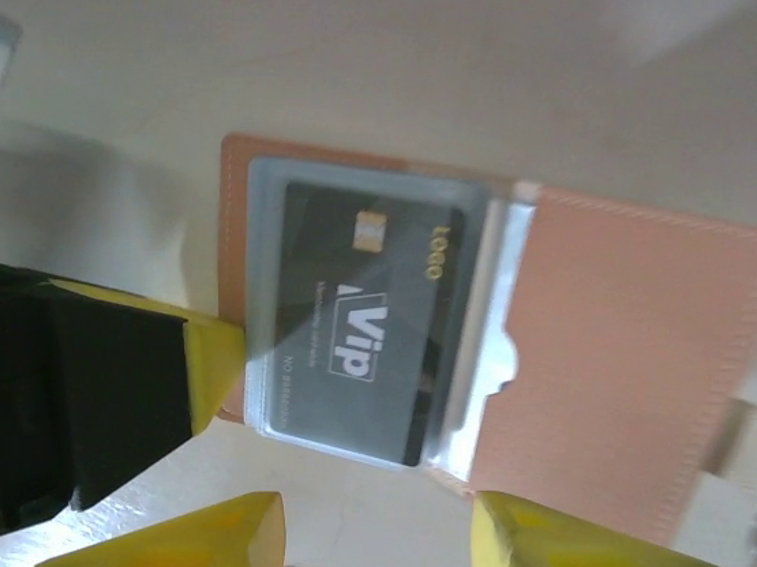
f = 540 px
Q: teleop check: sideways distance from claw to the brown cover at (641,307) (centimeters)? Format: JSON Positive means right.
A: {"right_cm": 8.0}
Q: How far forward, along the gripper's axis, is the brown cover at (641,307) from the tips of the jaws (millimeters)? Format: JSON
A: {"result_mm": 79}
